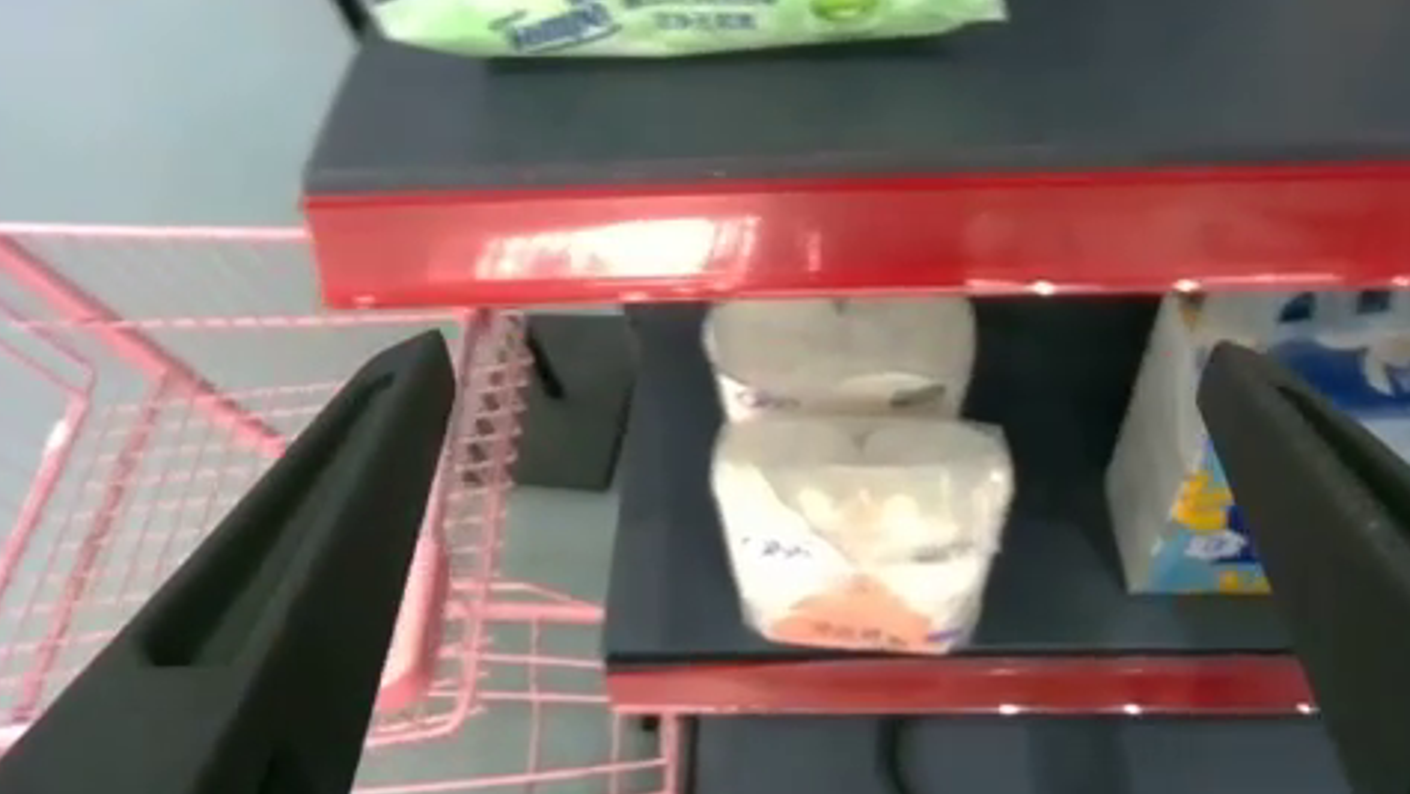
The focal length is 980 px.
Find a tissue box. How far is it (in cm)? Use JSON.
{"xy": [864, 501], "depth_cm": 55.8}
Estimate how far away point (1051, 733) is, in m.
1.07
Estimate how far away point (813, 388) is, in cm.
61.1
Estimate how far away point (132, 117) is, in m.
1.25
